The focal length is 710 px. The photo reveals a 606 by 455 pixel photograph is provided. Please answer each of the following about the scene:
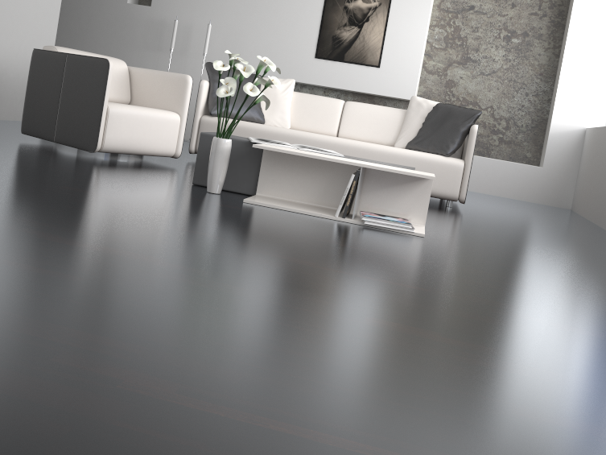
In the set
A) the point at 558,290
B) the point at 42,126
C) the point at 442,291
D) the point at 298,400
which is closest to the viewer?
the point at 298,400

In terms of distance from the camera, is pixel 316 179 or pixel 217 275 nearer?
pixel 217 275

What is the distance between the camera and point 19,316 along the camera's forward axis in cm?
151

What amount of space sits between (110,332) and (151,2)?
7.41 m

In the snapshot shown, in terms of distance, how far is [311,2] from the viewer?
25.6ft

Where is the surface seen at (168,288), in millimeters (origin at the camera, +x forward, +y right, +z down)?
(1910, -358, 161)

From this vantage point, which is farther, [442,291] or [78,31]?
[78,31]

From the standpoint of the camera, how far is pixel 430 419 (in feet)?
4.45

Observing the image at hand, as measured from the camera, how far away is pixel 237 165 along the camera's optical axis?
410 centimetres

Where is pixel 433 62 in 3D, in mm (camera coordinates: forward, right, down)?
(7877, 1475, -1861)

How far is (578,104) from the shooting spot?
736cm

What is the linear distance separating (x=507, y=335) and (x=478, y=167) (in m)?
5.83

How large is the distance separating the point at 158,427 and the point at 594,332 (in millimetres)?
1585

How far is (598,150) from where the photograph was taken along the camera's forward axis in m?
6.60

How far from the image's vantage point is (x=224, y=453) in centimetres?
109

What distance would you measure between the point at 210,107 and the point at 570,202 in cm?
407

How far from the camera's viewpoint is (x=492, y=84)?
778cm

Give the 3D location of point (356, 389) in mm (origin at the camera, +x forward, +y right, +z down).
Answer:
(1441, 106, 316)

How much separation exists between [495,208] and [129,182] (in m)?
3.47

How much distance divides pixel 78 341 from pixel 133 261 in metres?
0.72

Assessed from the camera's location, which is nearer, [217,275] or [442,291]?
[217,275]

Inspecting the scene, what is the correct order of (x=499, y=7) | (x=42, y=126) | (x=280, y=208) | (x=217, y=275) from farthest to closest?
(x=499, y=7), (x=42, y=126), (x=280, y=208), (x=217, y=275)

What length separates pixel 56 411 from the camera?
113cm
